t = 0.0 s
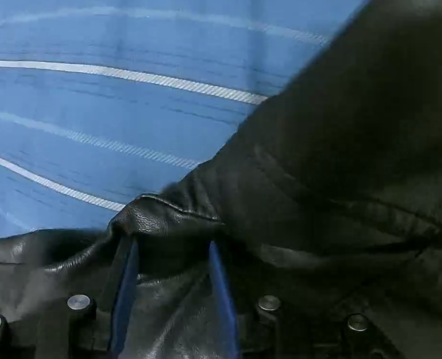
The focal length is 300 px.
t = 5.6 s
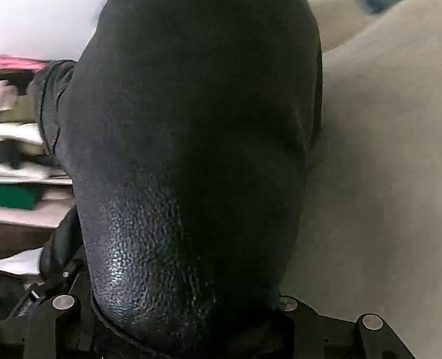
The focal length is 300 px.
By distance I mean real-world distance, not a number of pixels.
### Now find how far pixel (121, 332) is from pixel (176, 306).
Roughly 1.9cm in a straight line.

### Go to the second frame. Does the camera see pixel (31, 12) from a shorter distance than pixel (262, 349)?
Nope

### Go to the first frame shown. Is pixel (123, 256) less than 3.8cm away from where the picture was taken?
Nope

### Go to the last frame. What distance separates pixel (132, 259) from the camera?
7.2cm.

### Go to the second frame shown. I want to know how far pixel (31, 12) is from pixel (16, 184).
Approximately 128.7cm.

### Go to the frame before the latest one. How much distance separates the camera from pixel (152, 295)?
12.0cm or so.

